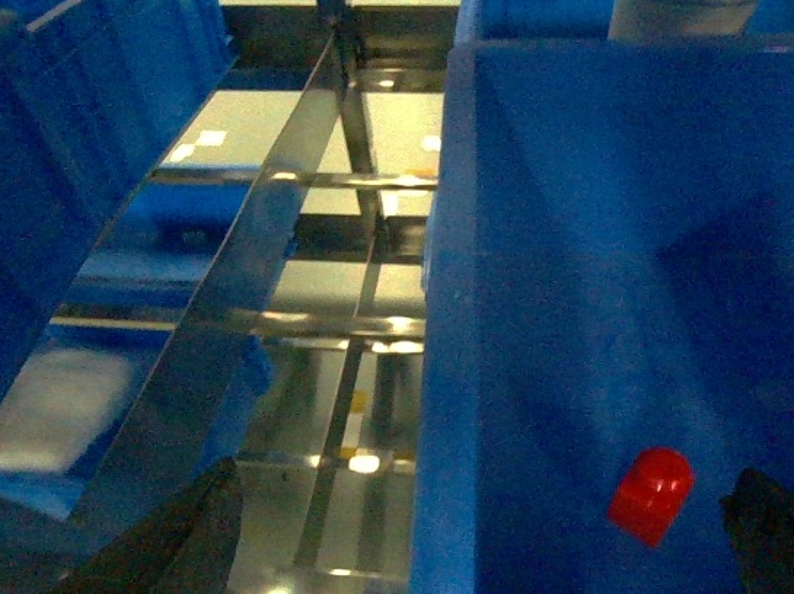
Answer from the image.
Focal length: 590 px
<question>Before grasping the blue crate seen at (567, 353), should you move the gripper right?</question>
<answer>Yep</answer>
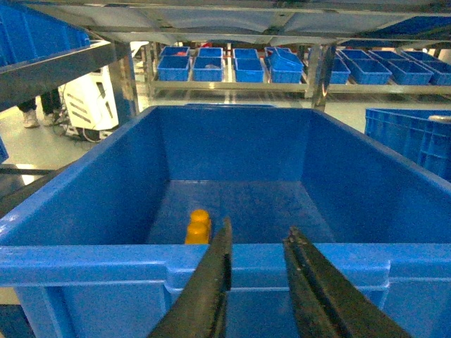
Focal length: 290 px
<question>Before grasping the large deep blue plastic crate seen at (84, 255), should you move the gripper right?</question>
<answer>Nope</answer>
